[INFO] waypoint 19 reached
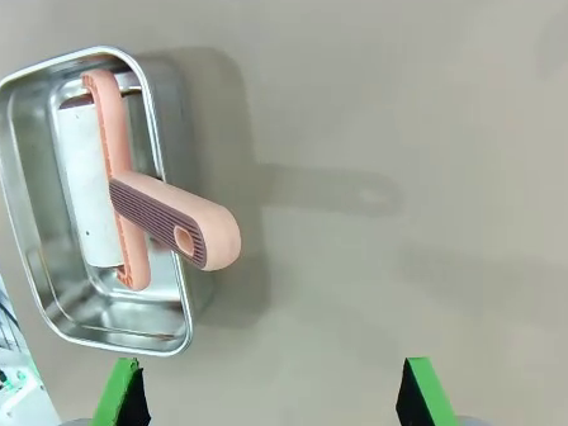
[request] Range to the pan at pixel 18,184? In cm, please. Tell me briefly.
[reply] Looks like 27 centimetres.
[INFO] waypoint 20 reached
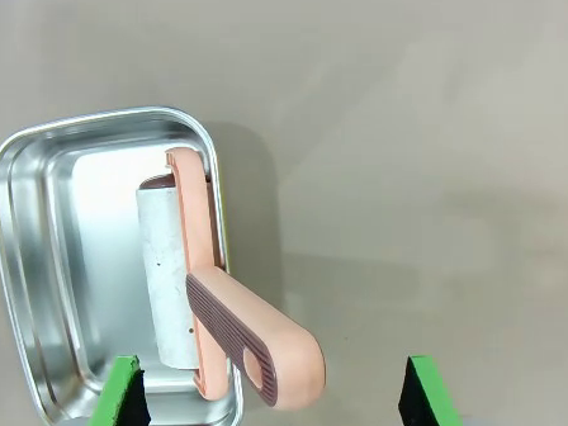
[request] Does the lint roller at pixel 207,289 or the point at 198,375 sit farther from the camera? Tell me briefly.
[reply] The farther one is the point at 198,375.
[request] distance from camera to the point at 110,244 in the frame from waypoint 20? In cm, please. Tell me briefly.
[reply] It's about 27 centimetres away.
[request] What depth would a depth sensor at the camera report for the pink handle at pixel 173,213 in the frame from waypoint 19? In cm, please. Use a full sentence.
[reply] The camera is 17 centimetres from the pink handle at pixel 173,213 in the frame from waypoint 19.
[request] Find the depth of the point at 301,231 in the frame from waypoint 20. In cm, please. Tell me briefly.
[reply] It's 28 centimetres away.
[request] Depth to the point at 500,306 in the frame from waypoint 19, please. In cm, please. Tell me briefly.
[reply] 25 centimetres.
